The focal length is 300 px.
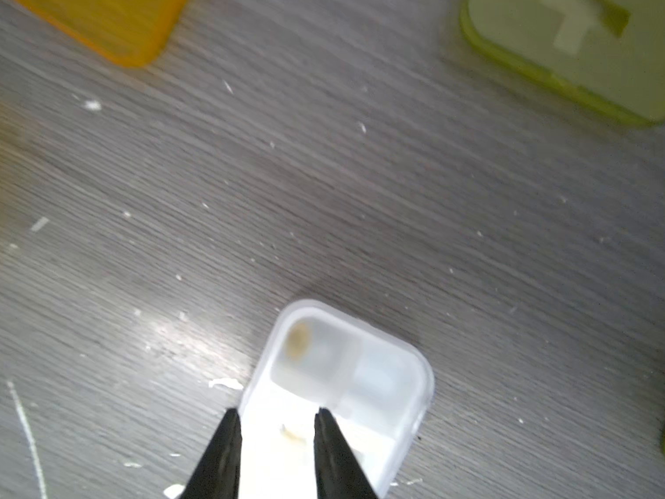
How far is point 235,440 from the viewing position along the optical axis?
7.5 centimetres

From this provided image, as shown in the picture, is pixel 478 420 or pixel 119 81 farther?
pixel 478 420

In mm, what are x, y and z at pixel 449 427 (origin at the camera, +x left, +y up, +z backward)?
(-54, -79, -150)

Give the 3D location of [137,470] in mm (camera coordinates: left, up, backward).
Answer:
(98, -104, -133)

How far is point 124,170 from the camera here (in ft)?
0.398

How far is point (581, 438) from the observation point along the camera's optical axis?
0.516ft

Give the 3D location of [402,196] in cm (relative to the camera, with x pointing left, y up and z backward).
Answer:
(-2.9, 2.2, -13.8)

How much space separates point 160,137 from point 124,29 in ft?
0.142

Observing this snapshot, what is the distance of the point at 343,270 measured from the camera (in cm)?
13.8

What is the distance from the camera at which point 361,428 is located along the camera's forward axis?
0.144 m

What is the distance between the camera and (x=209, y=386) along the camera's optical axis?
13.5cm

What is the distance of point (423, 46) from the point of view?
0.438 feet

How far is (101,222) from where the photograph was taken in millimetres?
122

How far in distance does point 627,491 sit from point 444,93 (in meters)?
0.193

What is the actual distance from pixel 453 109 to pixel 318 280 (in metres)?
0.090

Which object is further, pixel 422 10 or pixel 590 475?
pixel 590 475

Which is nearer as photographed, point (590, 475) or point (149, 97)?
point (149, 97)

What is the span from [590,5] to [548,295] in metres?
0.112

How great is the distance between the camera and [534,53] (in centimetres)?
13.7

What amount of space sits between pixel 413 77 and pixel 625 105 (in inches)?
3.37

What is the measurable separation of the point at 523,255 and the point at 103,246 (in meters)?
0.192
